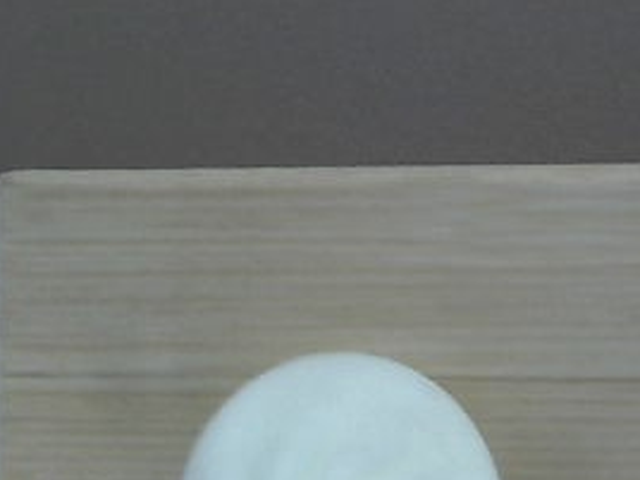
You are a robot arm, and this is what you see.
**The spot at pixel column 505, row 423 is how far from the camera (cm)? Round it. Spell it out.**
twenty-three centimetres

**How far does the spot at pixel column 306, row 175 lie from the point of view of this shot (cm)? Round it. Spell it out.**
twenty-three centimetres

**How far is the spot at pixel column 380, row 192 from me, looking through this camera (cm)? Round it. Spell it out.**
twenty-three centimetres

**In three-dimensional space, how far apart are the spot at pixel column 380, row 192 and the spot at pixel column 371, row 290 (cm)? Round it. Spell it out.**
two centimetres

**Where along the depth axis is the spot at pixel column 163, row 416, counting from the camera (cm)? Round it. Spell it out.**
twenty-three centimetres

